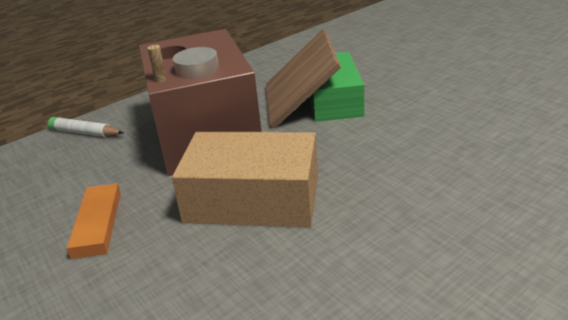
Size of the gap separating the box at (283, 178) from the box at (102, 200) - 2.0 in
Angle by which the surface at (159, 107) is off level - 90°
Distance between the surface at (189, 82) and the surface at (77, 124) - 6.4 in
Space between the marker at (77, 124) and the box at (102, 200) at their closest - 3.5 in
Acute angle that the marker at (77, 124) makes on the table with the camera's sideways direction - 20°
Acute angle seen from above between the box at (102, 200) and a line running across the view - 83°
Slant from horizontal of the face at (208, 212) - 90°
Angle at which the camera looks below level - 34°
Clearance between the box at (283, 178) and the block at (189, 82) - 0.4 in
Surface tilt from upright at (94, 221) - 90°
